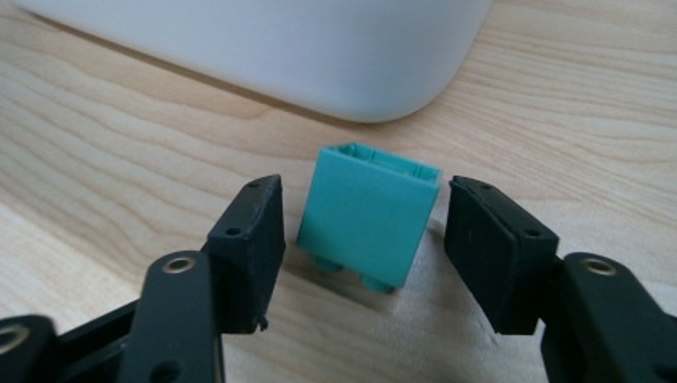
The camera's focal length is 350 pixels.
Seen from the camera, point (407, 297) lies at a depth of 0.101 meters.
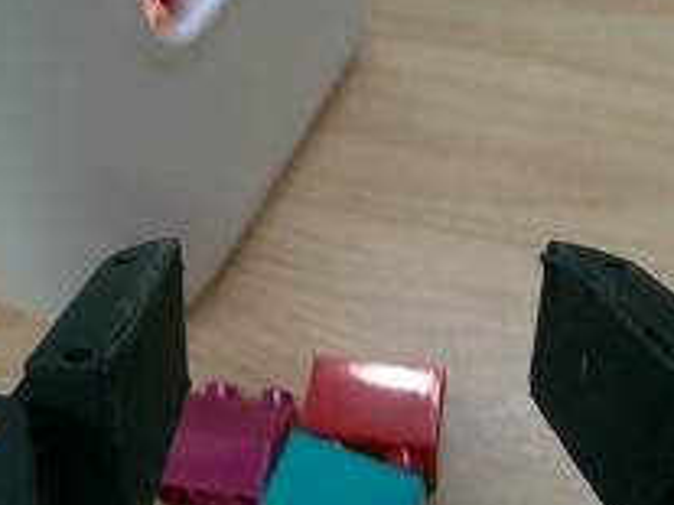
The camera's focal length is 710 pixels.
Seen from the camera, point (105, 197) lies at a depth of 0.157 meters.
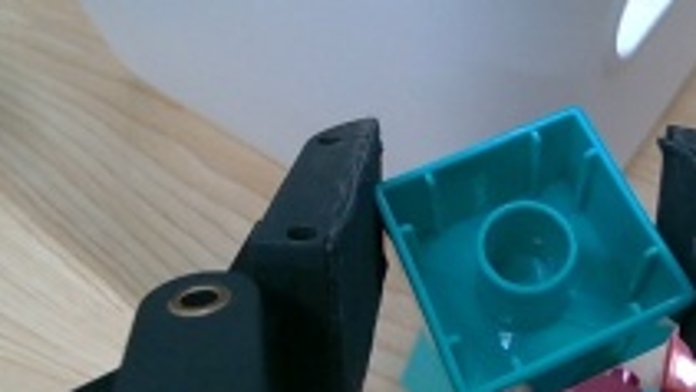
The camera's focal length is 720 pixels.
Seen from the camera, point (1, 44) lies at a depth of 0.412 meters.
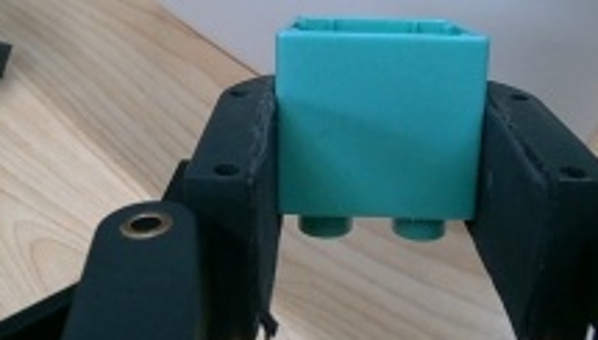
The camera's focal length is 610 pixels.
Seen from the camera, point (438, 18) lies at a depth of 0.163 meters.
